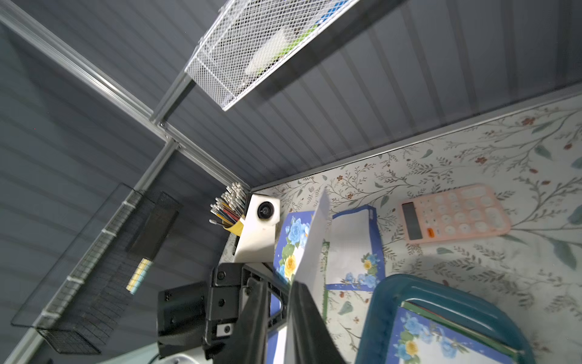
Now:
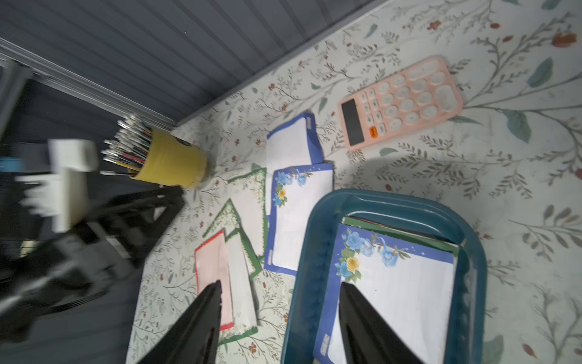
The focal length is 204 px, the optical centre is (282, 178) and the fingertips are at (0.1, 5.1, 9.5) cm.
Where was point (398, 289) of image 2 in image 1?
out of view
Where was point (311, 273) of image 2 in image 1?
[371, 348]
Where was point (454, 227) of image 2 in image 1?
[513, 334]
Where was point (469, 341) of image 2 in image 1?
out of view
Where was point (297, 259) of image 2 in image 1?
[359, 333]
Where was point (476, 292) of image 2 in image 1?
out of view
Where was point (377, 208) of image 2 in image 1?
[436, 300]
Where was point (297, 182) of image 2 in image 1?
[358, 261]
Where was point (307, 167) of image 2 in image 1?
[368, 249]
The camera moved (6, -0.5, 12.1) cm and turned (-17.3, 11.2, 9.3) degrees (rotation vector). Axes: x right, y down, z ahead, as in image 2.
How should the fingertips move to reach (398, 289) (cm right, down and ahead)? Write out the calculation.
In image 1: out of view, so can't triangulate
Estimated depth ≈ 23.8 cm
Right of the camera ≈ 13.7 cm
Down from the camera ≈ 12.0 cm
Offset = (right, down, depth) − fingertips = (13.7, 12.0, 23.8) − (0.1, 5.1, 9.5) = (13.6, 6.9, 14.3) cm
Between the fingers? no
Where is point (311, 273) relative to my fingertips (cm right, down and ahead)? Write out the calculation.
In image 1: (371, 348)
Lens distortion: small, but non-square pixels can throw off triangulation
Estimated depth ≈ 26.5 cm
Right of the camera ≈ 3.8 cm
Down from the camera ≈ 11.5 cm
Offset = (right, down, depth) − fingertips = (3.8, 11.5, 26.5) − (0.1, 5.1, 9.5) = (3.7, 6.4, 17.0) cm
Between the fingers? no
